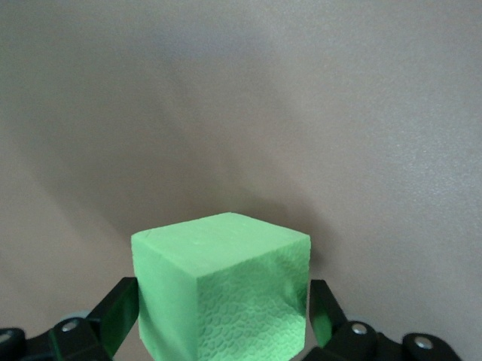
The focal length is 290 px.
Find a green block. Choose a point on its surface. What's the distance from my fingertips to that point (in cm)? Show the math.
Where the fingertips would meet: at (225, 293), depth ≈ 16.4 cm
Green block: at (223, 277), depth ≈ 11.0 cm
Ahead = object depth - fingertip depth = 11.0 - 16.4 = -5.4 cm
Right of the fingertips ≈ 0.3 cm
Down from the fingertips ≈ -2.7 cm
Total distance = √(ahead² + right² + down²) = √((-5.4)² + 0.3² + (-2.7)²) = 6.0 cm
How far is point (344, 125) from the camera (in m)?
0.15
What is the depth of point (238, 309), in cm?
11.7
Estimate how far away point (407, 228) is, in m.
0.15
